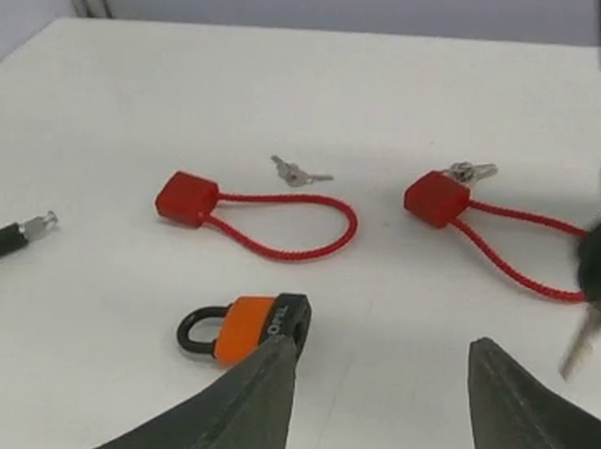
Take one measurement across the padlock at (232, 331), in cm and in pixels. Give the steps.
True size ≈ 7.5 cm
Endpoints: (178, 339), (310, 321)
Size in pixels = sqrt((310 - 178)^2 + (339 - 321)^2) = 133 px
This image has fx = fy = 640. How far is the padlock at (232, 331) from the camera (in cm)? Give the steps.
Depth = focal length * true size / size in pixels = 640 * 7.5 / 133 = 36.1 cm
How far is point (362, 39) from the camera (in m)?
0.61
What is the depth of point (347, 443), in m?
0.31
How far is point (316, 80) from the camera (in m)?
0.56
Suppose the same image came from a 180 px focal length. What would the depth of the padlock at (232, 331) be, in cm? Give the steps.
Depth = focal length * true size / size in pixels = 180 * 7.5 / 133 = 10.2 cm
